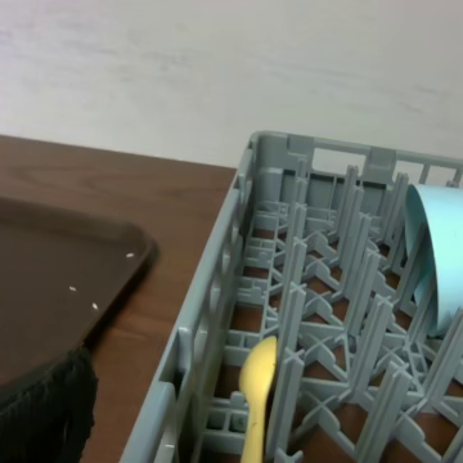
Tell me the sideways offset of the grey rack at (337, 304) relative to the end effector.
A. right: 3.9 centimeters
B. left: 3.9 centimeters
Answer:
A
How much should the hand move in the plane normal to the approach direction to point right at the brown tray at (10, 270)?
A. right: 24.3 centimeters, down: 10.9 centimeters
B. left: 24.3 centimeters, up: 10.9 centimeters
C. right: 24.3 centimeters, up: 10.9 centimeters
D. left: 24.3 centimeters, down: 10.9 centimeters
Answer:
D
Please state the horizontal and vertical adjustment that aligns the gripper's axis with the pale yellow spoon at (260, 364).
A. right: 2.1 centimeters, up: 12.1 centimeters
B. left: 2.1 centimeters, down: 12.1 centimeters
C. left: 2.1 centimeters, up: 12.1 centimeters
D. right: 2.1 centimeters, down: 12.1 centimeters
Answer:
B
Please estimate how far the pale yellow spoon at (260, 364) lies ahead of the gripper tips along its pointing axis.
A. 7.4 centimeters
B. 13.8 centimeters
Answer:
B
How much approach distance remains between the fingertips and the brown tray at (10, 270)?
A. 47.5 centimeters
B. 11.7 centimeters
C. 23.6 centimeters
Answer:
C
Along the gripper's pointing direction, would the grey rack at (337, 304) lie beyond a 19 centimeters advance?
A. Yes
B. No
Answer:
A
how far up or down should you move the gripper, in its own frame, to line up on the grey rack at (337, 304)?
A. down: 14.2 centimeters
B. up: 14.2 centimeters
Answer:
A
